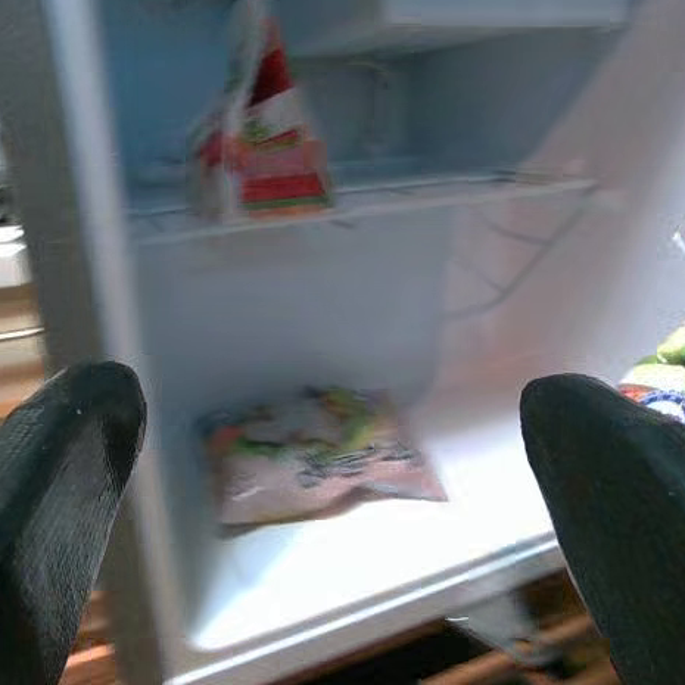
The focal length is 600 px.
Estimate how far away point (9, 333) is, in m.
0.661
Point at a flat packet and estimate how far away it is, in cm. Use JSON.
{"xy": [317, 450], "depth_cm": 41.3}
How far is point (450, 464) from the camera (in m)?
0.435
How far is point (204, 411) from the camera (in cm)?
48.4
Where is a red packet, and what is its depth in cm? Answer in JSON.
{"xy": [258, 118], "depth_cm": 32.4}
